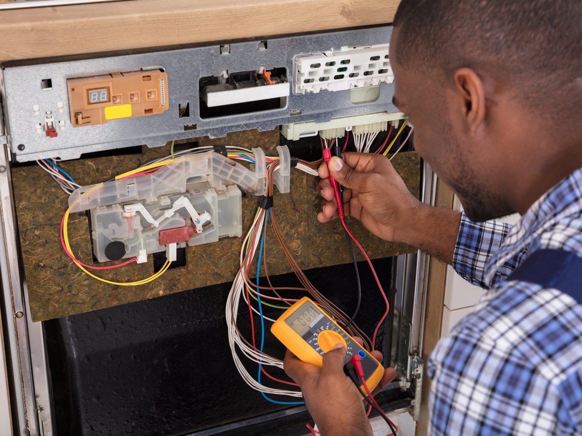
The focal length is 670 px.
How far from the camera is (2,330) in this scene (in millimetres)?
1104

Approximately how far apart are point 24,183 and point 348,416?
63cm

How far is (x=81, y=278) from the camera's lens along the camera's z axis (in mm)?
1138

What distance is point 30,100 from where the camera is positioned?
93 centimetres

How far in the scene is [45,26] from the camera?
866mm

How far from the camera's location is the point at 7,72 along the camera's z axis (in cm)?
91

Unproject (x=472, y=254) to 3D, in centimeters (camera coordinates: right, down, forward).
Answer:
(34, 7, 124)

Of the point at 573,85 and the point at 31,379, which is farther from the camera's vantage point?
the point at 31,379

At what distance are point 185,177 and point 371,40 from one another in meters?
0.39

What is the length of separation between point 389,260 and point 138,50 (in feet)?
2.36

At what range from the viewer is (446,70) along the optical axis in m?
0.81

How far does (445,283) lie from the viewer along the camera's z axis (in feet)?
4.64

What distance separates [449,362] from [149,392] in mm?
808

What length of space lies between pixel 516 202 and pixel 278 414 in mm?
850

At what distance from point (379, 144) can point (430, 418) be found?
648 millimetres

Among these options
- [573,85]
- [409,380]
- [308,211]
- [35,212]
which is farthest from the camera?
[409,380]

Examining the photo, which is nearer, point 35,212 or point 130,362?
point 35,212

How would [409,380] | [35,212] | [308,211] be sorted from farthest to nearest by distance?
[409,380] > [308,211] > [35,212]

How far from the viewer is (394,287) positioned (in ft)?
4.88

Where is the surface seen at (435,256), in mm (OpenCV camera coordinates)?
(281, 76, 1298)

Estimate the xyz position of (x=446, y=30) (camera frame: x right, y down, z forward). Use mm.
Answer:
(184, -223, 791)

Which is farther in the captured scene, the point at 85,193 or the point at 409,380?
the point at 409,380

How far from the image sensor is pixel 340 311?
143 cm
